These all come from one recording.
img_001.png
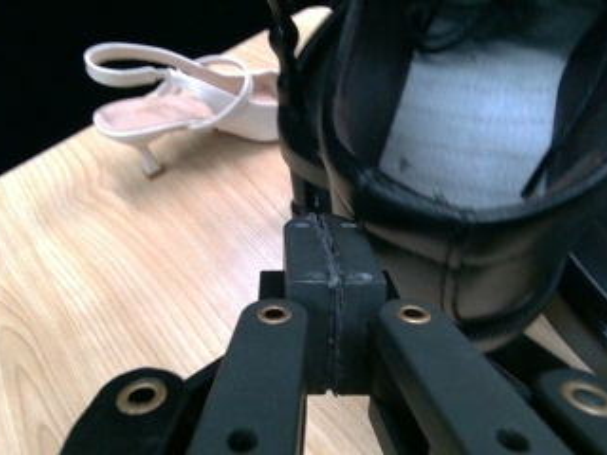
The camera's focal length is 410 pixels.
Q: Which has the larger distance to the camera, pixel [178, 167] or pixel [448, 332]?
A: pixel [178, 167]
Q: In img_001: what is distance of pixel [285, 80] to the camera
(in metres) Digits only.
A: 0.231
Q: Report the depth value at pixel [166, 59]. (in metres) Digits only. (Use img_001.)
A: 0.344
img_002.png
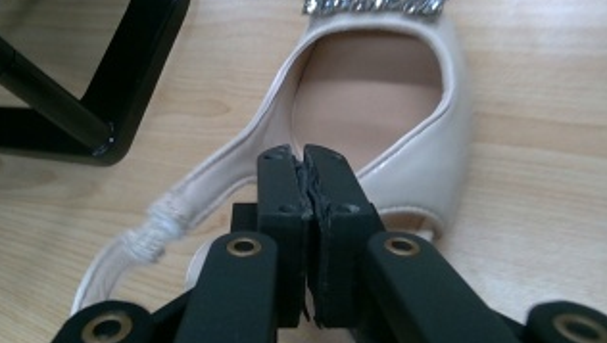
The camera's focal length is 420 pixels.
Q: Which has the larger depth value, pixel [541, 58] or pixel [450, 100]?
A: pixel [541, 58]
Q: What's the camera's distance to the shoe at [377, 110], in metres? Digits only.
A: 0.181
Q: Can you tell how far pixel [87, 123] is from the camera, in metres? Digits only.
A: 0.201
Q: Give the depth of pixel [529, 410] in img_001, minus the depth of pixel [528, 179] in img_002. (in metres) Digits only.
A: -0.116
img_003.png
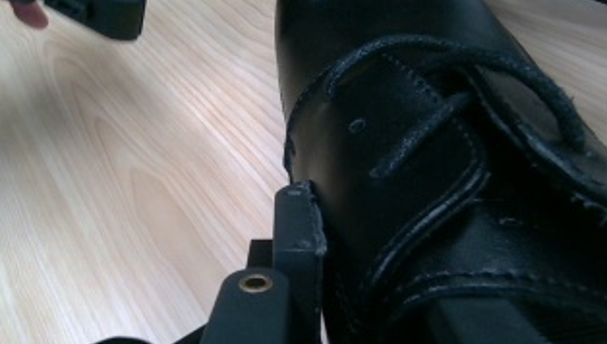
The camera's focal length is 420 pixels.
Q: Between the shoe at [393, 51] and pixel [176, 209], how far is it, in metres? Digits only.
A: 0.165
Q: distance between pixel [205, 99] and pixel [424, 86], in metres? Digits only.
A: 0.190
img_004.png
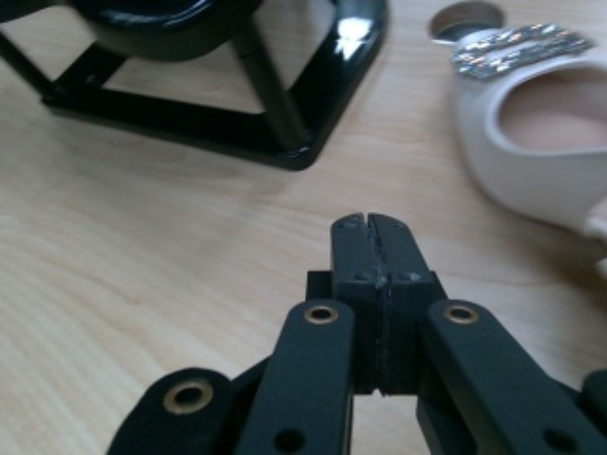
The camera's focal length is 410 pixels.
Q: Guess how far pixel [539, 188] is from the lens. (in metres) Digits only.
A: 0.155
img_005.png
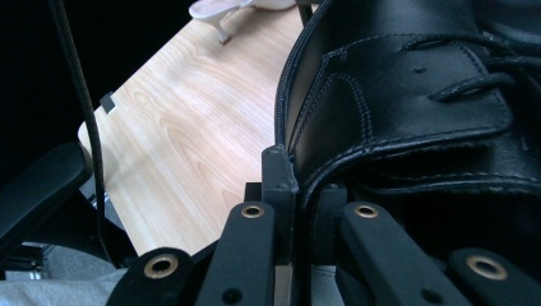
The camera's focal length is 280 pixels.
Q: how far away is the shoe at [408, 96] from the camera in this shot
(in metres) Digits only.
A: 0.086
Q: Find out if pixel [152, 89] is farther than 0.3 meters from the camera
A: yes
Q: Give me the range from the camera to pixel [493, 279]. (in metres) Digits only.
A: 0.052
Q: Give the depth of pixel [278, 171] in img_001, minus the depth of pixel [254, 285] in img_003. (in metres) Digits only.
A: 0.288
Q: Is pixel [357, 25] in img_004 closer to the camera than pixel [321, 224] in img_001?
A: no
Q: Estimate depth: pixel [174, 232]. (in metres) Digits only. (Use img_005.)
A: 0.329
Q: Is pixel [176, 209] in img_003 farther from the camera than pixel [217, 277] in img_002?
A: yes
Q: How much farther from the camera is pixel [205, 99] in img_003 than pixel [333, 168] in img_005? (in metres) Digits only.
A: 0.180
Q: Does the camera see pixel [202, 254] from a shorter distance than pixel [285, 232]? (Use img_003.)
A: no
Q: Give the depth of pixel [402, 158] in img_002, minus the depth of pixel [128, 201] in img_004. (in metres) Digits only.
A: -0.142
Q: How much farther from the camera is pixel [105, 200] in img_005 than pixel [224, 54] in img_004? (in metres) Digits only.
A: 0.065
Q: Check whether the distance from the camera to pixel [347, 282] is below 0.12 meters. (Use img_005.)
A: yes
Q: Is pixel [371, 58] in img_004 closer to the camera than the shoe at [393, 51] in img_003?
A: no
